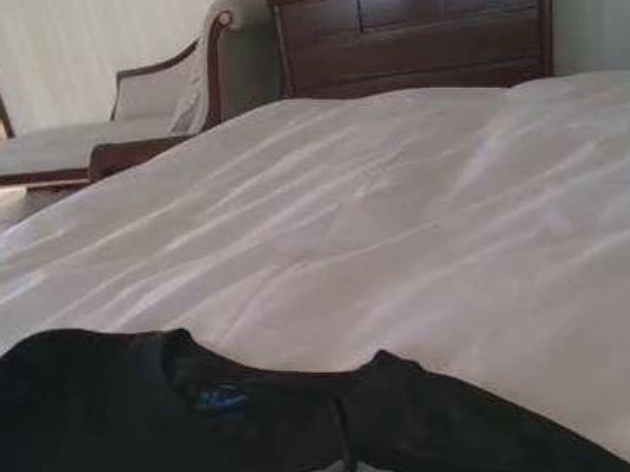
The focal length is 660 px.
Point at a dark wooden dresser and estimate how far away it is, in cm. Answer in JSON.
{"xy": [462, 21], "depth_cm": 262.5}
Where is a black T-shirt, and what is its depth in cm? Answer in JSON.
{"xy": [91, 442], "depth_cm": 39.0}
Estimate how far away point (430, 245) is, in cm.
58.7
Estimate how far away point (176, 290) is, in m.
0.580
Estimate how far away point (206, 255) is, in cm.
66.6
